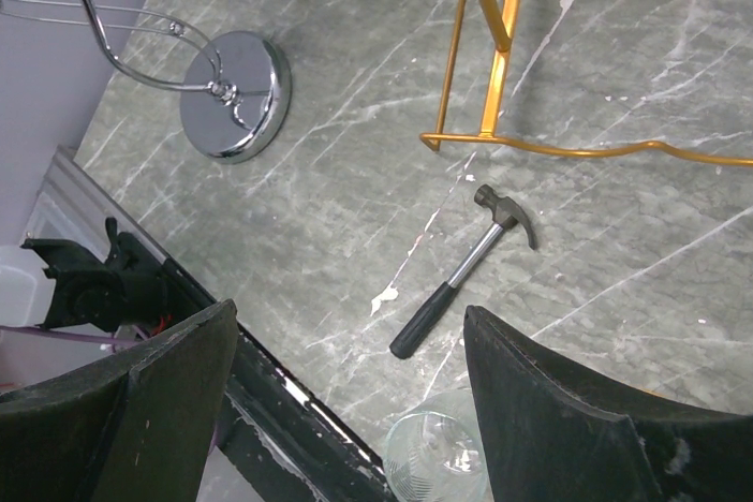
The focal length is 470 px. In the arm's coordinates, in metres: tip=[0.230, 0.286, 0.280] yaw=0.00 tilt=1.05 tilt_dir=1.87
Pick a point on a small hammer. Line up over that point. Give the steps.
Small hammer: at (510, 215)
Where the gripper would land: (509, 308)
Offset right in the picture: about 0.007 m
Offset up in the picture: about 0.075 m
Picture right, in the arm's axes = (cos(yaw), sin(yaw)) = (cos(0.00), sin(0.00)) = (1.000, 0.000)
Picture up, in the arm's axes = (-sin(yaw), cos(yaw)) = (0.000, 1.000)
Move = offset right * picture right + offset up * picture up = 0.007 * (1.000, 0.000) + 0.075 * (0.000, 1.000) = (0.007, 0.075) m
Target = tip + move = (0.230, 0.286) + (0.007, 0.075) = (0.237, 0.361) m
Distance to move = sqrt(0.007^2 + 0.075^2) = 0.075 m
Already lined up (within 0.02 m)? 0.075 >= 0.02, so no
